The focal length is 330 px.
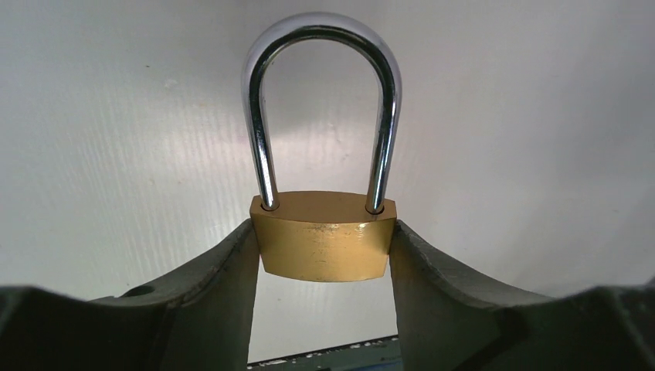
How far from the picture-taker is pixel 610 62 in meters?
0.208

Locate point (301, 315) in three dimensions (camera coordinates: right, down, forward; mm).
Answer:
(-25, 118, 303)

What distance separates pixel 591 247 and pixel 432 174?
0.875 ft

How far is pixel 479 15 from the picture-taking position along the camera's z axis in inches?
6.63

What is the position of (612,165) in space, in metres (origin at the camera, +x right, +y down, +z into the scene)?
(0.240, -0.018, 0.278)

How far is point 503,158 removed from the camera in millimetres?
239

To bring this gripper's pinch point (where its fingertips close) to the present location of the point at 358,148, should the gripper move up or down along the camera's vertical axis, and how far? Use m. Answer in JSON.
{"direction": "up", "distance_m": 0.041}

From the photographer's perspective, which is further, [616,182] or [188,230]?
[616,182]

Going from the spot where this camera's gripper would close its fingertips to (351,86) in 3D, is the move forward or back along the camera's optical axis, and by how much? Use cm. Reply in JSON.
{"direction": "forward", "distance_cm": 2.6}

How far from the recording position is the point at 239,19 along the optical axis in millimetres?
144

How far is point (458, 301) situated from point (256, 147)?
77 millimetres

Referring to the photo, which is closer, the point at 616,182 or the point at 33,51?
the point at 33,51

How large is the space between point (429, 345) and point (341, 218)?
54mm

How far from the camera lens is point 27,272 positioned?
19.9 cm

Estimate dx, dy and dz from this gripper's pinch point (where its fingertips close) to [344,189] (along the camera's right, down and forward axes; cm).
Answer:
(1.1, -1.6, 7.1)

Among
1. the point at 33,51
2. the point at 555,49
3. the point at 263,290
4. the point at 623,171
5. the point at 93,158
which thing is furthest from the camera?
the point at 623,171

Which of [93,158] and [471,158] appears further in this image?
[471,158]

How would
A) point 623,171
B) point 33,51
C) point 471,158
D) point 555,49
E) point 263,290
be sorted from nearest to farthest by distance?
1. point 33,51
2. point 555,49
3. point 471,158
4. point 263,290
5. point 623,171

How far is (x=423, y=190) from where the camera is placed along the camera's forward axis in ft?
0.786

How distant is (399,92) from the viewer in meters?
0.102

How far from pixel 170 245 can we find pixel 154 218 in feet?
0.082

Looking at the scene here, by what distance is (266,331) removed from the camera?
0.306 meters

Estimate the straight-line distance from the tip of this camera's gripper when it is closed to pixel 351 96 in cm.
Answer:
7.4

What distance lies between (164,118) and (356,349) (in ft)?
1.058

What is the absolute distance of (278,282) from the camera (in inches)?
10.43

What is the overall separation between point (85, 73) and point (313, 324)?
10.55 inches

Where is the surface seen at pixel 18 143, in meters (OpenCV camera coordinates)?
(-0.144, -0.020, 0.153)
